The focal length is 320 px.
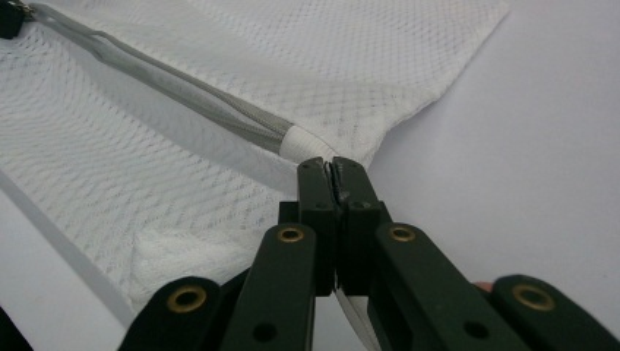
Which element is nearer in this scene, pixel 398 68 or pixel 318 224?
pixel 318 224

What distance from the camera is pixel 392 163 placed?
170 mm

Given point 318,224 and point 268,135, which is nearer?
point 318,224

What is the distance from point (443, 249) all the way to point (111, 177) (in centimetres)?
16.3

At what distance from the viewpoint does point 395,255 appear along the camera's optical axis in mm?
65

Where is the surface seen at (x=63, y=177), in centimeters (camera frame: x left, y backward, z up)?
(12.6, -16.1, -0.1)

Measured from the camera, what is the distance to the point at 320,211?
0.077 m

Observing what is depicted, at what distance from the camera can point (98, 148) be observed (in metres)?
0.173

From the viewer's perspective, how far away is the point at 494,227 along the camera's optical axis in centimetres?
14.7

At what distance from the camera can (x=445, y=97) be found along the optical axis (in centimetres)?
20.4

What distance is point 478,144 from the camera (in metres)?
0.179

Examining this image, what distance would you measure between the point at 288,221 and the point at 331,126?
0.211 feet

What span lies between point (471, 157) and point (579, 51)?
0.155 m

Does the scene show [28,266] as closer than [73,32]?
Yes

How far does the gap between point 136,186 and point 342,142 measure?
0.331ft

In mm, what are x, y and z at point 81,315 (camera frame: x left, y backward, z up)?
(88, -122, -54)

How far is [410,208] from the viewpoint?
0.502 ft
